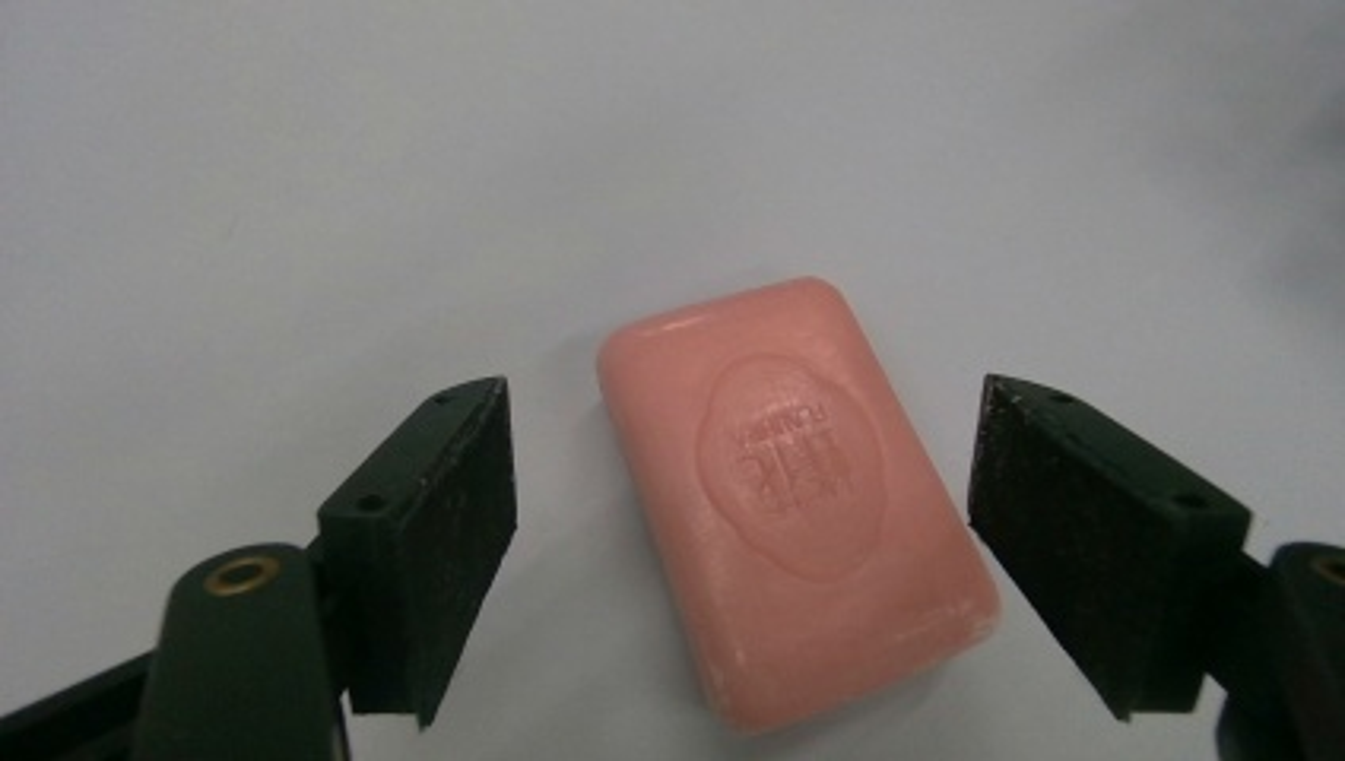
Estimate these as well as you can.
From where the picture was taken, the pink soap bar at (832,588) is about 11.4 cm away.
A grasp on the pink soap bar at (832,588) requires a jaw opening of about 5.1 cm.
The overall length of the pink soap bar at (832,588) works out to 7.5 cm.
